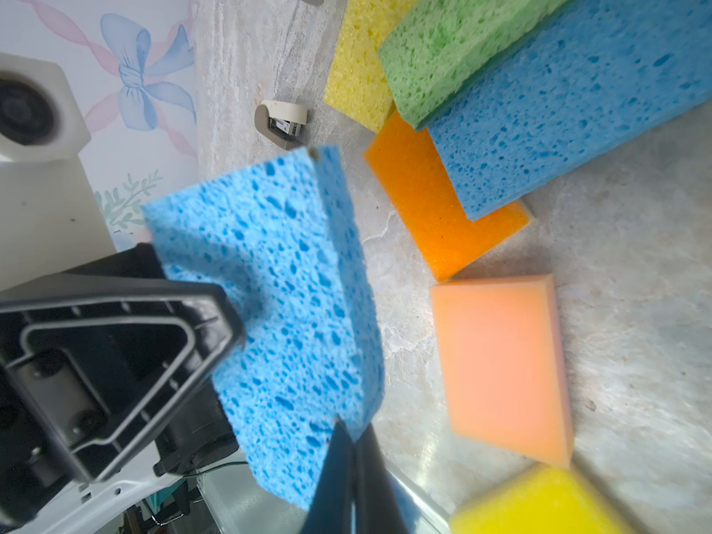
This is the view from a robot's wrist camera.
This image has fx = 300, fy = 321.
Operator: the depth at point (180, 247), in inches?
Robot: 3.8
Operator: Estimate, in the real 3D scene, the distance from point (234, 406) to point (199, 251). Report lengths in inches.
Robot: 2.3
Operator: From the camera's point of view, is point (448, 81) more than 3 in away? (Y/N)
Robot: Y.
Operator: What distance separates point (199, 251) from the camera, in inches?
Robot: 3.7
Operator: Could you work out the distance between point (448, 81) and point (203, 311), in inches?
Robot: 6.1
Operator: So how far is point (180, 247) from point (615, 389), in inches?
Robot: 9.1
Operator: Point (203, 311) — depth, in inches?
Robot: 3.4
